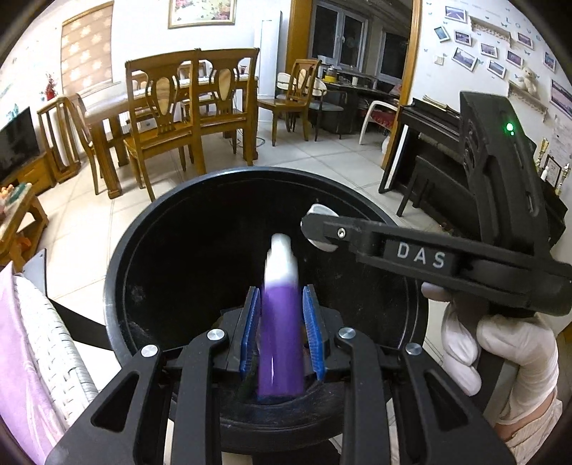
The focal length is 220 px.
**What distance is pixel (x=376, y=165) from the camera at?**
roughly 221.2 cm

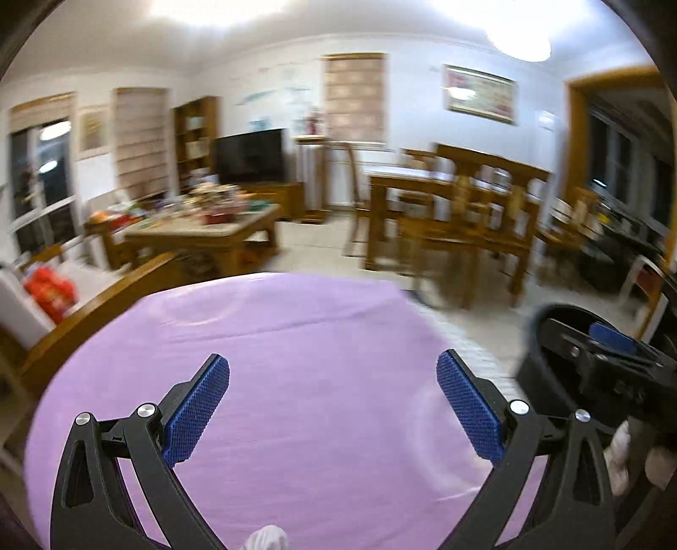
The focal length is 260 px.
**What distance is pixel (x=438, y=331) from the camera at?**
roughly 28.9 cm

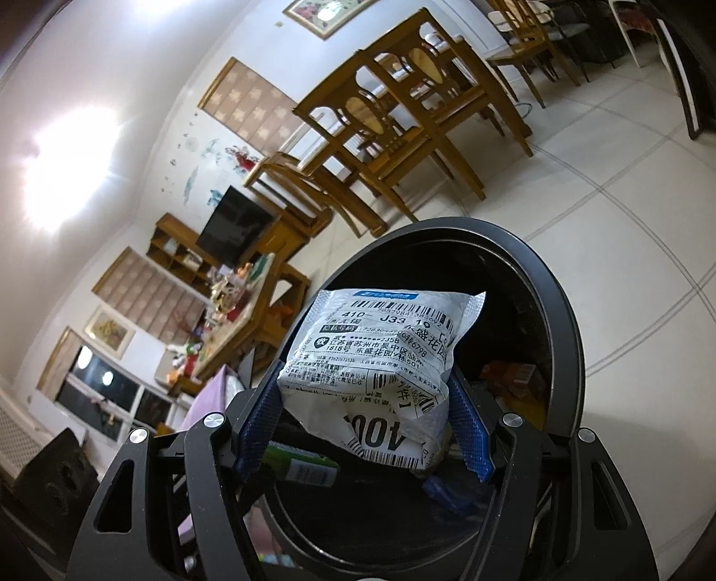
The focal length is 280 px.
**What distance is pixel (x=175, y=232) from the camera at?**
roughly 354.8 cm

